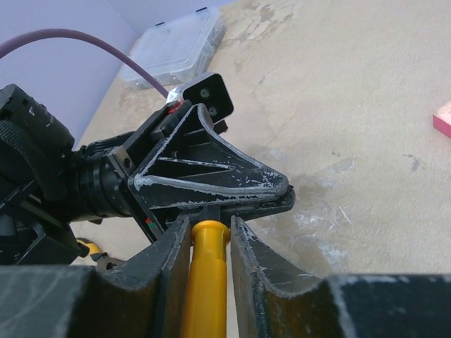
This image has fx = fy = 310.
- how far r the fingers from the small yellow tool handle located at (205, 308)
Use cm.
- 4.9 centimetres, roughly.
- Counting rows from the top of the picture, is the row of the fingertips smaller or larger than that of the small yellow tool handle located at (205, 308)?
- The row number is smaller for the fingertips.
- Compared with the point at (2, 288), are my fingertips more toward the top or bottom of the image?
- The fingertips are closer to the top edge than the point at (2, 288).
